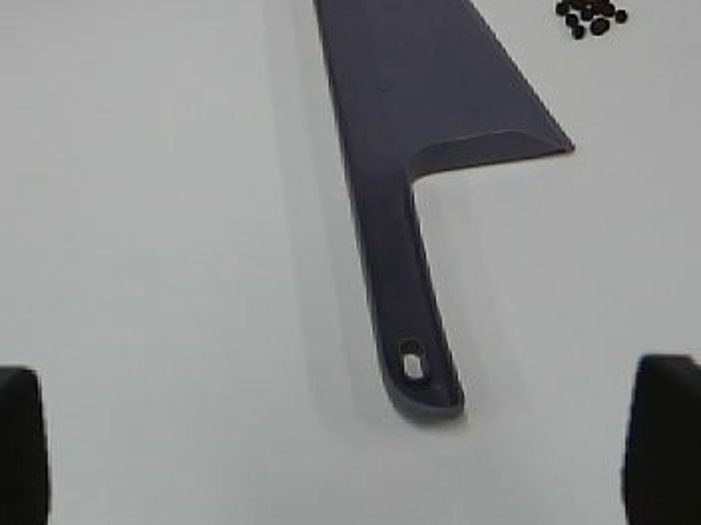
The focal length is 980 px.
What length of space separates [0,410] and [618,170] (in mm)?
414

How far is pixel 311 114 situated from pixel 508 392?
0.612ft

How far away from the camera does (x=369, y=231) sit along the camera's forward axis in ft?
1.498

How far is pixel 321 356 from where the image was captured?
0.425 metres

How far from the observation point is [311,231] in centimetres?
46.7

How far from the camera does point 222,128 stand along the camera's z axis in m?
0.509

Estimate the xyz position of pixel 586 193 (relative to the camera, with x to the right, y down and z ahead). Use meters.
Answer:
(0.113, -0.033, 0.471)

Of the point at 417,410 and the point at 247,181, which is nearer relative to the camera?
the point at 417,410

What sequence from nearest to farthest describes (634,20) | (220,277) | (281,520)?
(281,520) → (220,277) → (634,20)

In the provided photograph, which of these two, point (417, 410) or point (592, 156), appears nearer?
point (417, 410)

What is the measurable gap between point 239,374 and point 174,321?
4.2 cm

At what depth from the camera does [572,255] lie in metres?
0.450

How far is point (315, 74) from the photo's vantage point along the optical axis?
53.0 centimetres

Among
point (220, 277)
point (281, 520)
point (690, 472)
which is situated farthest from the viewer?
point (220, 277)

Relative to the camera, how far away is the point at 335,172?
0.488 m

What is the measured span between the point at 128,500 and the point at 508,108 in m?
0.264

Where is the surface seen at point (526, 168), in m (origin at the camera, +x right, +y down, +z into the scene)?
(0.087, -0.047, 0.483)

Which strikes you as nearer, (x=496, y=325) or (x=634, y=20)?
(x=496, y=325)

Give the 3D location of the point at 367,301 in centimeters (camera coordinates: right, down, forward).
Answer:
(0.8, 1.7, 44.2)

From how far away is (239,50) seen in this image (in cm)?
54.5

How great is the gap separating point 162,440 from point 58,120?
0.202 m

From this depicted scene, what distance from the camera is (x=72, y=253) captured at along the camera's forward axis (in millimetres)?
466

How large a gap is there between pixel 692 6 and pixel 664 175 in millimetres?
132
